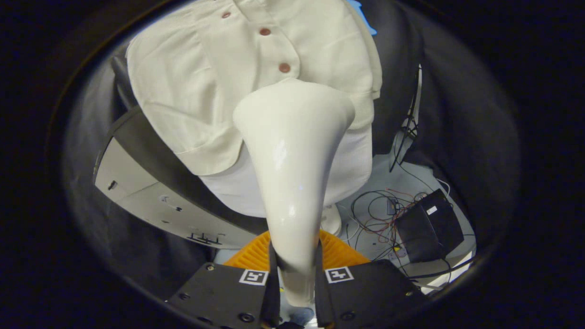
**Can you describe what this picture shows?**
A fisheye view from a gripper shows a glossy white flared object in front of a cream buttoned garment, with a grey box-like device, a black box and loose cables around it.

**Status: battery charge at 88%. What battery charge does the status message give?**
The battery charge is 88%.

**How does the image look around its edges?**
The edges are black and dark, with the scene showing inside a rounded fisheye view.

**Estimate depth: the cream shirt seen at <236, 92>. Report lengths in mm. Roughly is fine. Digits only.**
178

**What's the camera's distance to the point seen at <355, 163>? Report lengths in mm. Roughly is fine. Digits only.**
294

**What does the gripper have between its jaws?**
It has the narrow end of a smooth, glossy white object that flares out at the far end.

